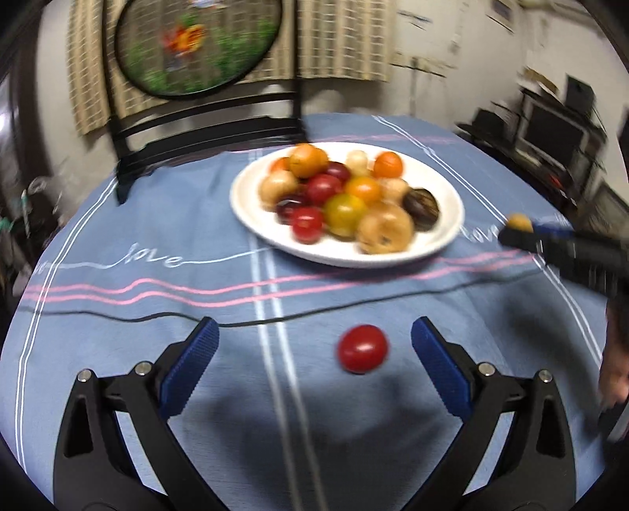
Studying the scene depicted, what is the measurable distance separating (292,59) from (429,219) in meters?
0.35

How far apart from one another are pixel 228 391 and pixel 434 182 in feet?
1.02

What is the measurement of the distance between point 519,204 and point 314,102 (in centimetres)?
93.4

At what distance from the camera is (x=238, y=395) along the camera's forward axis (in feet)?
0.41

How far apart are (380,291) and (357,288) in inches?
0.75

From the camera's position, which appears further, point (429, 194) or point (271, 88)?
point (271, 88)

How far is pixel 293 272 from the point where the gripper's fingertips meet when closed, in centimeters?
7.0

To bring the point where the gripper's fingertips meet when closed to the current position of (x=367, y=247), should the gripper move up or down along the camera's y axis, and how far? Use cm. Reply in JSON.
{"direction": "up", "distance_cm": 3.6}

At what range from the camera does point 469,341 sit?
0.15 m

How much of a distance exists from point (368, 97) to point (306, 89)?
11.36 inches

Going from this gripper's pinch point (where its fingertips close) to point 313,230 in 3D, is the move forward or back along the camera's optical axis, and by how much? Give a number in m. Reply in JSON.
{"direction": "forward", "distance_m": 0.072}

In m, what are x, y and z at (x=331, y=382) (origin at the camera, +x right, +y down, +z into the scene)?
(0.011, 0.084, 0.135)

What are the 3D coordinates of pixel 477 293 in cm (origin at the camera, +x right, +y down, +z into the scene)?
(14.5, 3.9, 17.6)

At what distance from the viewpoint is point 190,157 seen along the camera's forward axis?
399 millimetres

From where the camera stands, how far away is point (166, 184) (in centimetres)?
32.0

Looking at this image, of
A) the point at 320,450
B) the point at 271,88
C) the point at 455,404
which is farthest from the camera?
the point at 271,88

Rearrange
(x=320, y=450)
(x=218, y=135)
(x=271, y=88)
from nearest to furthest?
(x=320, y=450), (x=218, y=135), (x=271, y=88)

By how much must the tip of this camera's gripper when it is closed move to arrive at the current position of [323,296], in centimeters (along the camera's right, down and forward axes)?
(0.7, 0.2, 5.2)

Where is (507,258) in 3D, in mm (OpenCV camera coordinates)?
(213, 11, 204)

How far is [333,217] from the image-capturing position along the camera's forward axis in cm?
20.4

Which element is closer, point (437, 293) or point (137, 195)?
point (437, 293)

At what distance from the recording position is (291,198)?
227 mm

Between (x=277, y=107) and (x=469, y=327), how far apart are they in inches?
41.67

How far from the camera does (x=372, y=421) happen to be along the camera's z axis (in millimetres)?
115

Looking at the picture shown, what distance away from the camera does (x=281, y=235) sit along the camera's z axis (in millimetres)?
220

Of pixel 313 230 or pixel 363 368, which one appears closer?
pixel 363 368

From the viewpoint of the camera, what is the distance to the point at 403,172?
0.28m
